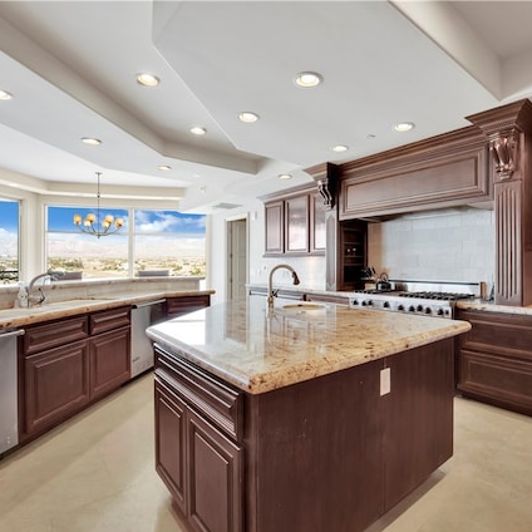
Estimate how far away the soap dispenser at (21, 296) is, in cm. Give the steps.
Opposite edges: (22, 281), (21, 308)
Real span ≈ 21.2 cm
Span in the image = √((22 - 21)² + (308 - 281)²) = 27 px
Focal length ≈ 340 px
Depth = focal length × real span / span in the image = 340 × 21.2 / 27 = 267.0 cm
